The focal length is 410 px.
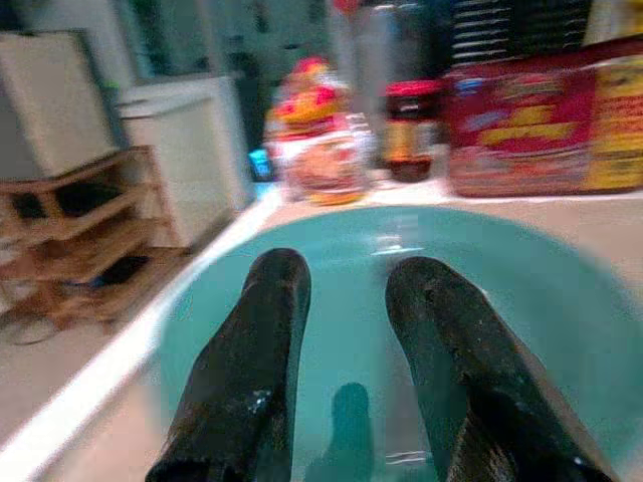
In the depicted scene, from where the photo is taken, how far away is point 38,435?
0.624 feet

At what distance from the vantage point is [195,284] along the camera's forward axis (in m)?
0.229

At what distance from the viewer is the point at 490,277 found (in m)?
0.232

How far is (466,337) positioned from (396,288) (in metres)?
0.029

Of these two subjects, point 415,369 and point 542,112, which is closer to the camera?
point 415,369

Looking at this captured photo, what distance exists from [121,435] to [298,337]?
0.156 metres

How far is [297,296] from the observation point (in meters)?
0.083

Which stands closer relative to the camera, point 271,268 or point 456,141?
point 271,268

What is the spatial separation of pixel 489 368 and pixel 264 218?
359 mm

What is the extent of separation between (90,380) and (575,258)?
10.40 inches

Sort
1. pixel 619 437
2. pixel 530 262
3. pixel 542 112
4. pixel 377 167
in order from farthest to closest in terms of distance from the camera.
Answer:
pixel 377 167 → pixel 542 112 → pixel 530 262 → pixel 619 437

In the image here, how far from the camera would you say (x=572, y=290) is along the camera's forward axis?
0.193m

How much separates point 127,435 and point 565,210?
351mm

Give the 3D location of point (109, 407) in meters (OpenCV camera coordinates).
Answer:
(-0.106, 0.084, 0.200)

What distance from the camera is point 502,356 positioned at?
0.062 meters

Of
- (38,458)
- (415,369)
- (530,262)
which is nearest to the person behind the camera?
(415,369)

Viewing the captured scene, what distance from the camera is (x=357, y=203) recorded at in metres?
0.412

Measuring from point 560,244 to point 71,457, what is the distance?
257 mm

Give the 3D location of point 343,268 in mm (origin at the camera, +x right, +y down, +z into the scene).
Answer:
(14, 22, 272)

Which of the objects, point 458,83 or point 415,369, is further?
point 458,83

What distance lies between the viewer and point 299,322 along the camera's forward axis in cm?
7.7

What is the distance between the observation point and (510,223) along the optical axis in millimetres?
247

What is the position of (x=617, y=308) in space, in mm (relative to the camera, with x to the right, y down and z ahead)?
(124, 30, 170)
